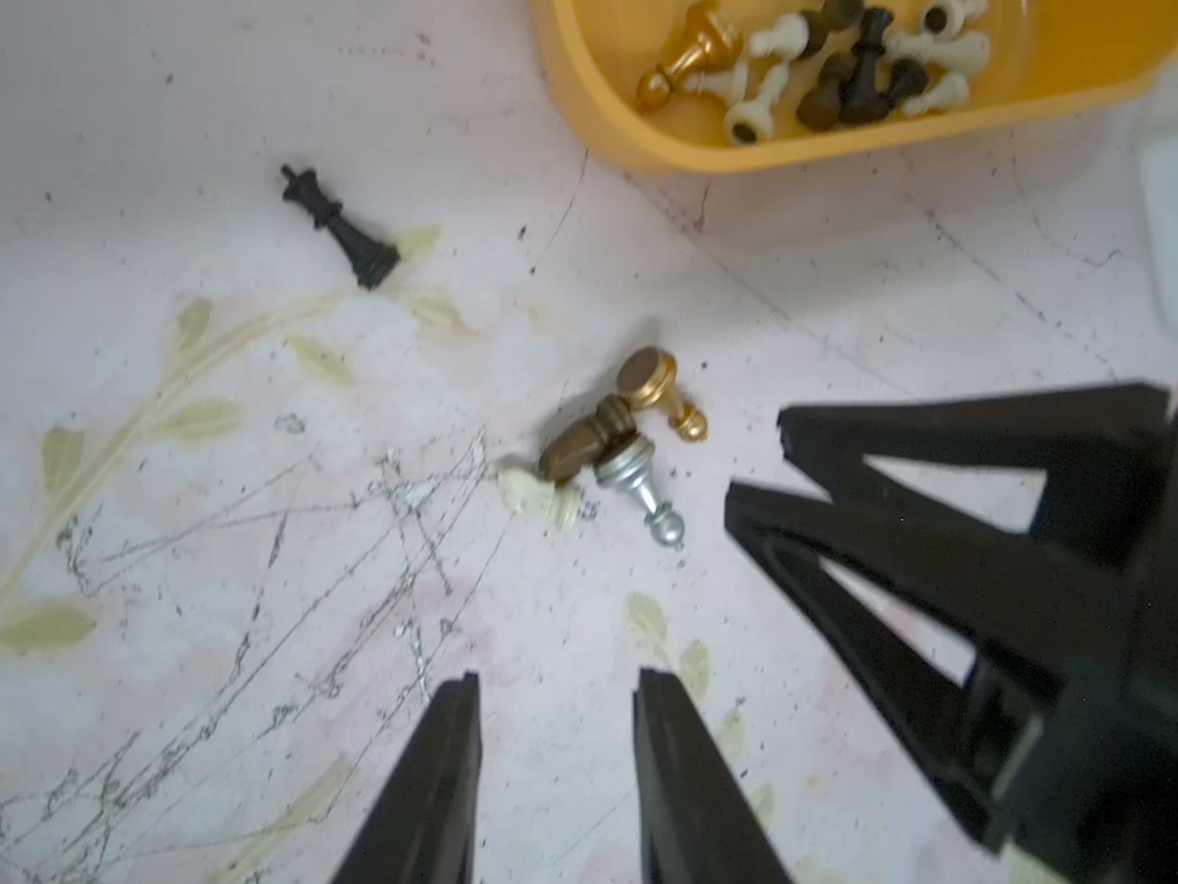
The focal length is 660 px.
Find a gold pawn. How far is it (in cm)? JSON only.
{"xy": [646, 376], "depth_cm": 23.8}
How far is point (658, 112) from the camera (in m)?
0.25
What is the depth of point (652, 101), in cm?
24.5
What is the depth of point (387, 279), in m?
0.24
